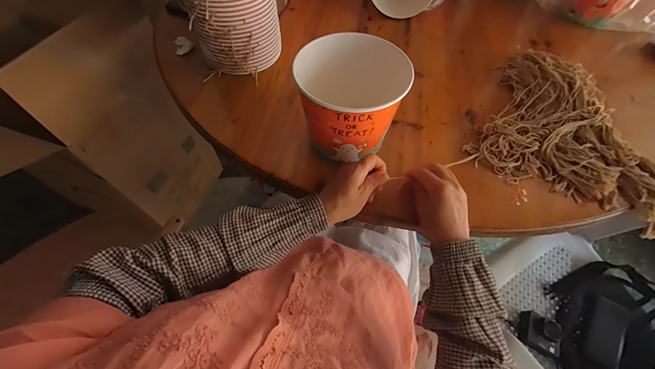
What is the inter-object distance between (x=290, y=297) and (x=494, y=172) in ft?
1.228

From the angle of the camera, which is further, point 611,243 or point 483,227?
point 611,243

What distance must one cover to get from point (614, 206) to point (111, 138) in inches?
42.32

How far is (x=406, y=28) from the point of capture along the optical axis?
677mm

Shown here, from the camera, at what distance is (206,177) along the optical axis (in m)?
1.215

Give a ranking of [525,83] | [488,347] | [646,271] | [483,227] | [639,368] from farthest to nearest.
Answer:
[646,271] > [639,368] > [525,83] > [483,227] > [488,347]

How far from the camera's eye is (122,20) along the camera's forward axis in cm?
64.5

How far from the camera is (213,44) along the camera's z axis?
1.711ft

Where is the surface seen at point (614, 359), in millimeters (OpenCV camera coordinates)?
(651, 398, 634)

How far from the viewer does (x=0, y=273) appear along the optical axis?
1090mm

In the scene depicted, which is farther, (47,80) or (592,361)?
(592,361)

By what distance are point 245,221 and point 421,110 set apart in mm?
384

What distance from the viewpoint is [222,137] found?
19.33 inches

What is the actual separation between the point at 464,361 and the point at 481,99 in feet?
1.495

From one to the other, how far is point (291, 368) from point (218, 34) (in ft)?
1.728

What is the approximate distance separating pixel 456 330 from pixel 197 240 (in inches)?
12.43

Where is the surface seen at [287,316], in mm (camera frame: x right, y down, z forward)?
(-44, 146, 309)

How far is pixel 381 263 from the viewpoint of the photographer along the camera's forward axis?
1.671ft

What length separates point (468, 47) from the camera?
65.0cm

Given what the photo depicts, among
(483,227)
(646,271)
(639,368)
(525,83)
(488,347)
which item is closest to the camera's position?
(488,347)

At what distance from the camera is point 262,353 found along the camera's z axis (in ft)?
0.781

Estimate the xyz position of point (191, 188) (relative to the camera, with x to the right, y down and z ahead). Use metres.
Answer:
(-0.565, 0.016, 1.156)

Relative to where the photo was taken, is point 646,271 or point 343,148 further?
point 646,271
